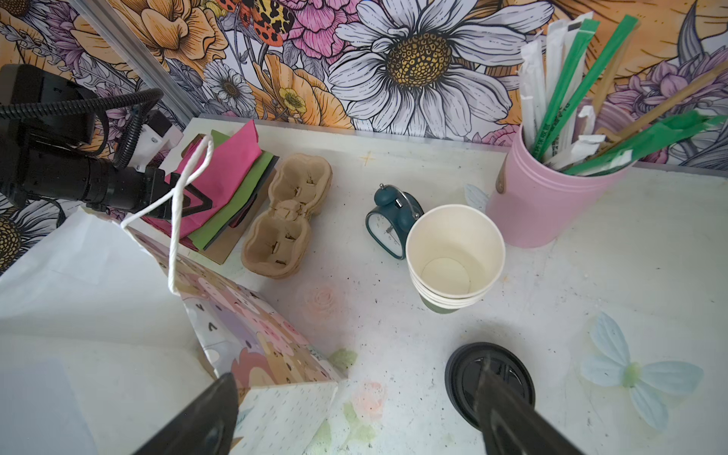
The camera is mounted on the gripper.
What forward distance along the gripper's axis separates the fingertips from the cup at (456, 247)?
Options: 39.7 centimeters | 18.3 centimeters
18.3 centimeters
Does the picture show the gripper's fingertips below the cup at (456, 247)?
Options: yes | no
yes
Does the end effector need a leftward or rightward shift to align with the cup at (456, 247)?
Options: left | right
right
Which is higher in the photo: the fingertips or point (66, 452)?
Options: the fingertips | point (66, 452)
the fingertips
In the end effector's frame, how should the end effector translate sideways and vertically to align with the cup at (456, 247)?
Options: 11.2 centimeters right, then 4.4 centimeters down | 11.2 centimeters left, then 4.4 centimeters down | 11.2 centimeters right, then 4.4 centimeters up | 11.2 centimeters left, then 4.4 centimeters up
11.2 centimeters right, then 4.4 centimeters down
